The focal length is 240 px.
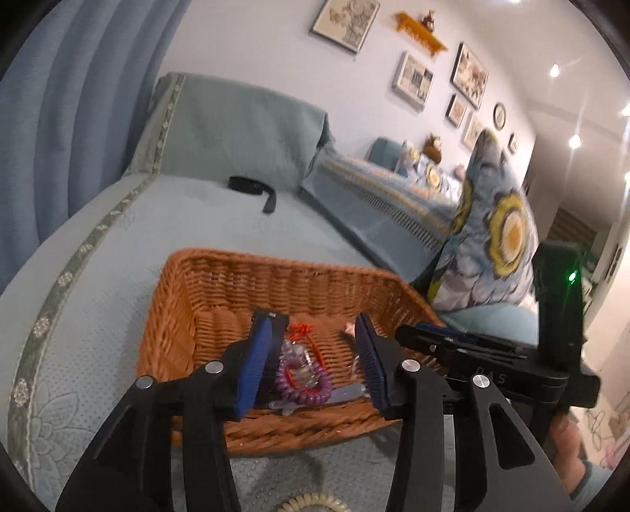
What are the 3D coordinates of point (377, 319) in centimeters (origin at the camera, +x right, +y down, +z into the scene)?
(8.5, 8.2, 32.2)

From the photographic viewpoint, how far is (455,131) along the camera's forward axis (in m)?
1.493

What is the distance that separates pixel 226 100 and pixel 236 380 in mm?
1058

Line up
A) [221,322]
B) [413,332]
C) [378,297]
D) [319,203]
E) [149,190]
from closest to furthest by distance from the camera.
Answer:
1. [413,332]
2. [221,322]
3. [378,297]
4. [149,190]
5. [319,203]

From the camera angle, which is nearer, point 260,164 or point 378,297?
point 378,297

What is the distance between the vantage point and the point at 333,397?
0.575 ft

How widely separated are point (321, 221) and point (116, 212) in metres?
0.592

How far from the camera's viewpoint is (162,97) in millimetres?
664

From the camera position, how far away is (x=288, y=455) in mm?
139

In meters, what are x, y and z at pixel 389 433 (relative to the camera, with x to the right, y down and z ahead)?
(0.069, 0.162, 0.177)

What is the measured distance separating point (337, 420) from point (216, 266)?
0.186 metres

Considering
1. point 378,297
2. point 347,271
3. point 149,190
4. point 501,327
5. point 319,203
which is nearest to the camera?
point 347,271

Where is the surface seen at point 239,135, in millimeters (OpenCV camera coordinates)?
(-313, -513, 864)

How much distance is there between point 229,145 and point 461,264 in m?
0.911

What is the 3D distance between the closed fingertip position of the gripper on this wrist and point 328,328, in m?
0.149

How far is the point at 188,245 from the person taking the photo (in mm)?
362

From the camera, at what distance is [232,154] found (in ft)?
2.880

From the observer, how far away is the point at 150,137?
691mm

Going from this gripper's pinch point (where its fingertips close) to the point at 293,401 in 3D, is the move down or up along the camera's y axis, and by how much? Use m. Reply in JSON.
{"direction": "down", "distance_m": 0.069}

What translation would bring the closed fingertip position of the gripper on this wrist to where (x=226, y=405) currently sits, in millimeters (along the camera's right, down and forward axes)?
(-27, 10, -69)

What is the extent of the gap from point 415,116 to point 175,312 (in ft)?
5.645

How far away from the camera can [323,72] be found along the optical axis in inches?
39.03

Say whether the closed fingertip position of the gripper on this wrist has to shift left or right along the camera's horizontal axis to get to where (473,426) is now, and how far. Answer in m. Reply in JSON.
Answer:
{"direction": "right", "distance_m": 0.049}

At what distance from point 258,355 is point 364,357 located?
0.046 m

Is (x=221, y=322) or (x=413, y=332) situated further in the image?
(x=221, y=322)

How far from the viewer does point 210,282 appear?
0.238 meters

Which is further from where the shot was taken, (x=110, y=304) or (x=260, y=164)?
(x=260, y=164)
